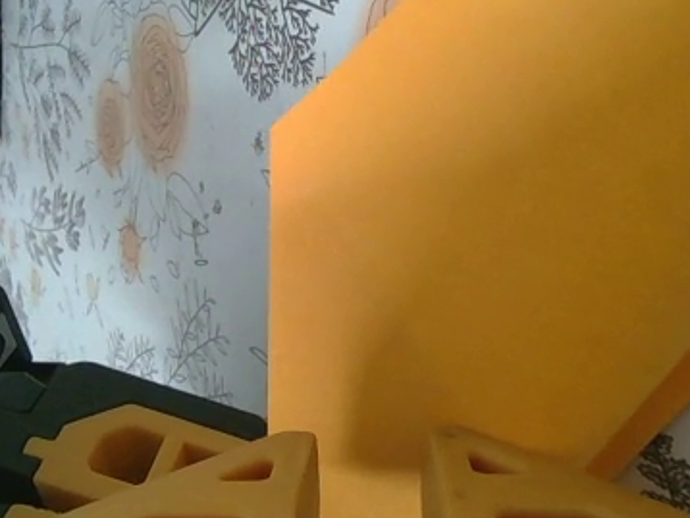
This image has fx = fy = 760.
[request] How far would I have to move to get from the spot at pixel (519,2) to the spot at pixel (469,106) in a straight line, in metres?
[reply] ~0.01 metres
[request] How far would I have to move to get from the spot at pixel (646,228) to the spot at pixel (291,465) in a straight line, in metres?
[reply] ~0.04 metres
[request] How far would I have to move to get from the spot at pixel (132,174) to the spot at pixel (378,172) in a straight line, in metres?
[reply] ~0.15 metres
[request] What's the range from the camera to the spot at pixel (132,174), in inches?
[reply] ~9 inches
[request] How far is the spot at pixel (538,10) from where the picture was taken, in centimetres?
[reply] ~7 centimetres
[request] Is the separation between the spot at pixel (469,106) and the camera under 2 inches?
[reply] no
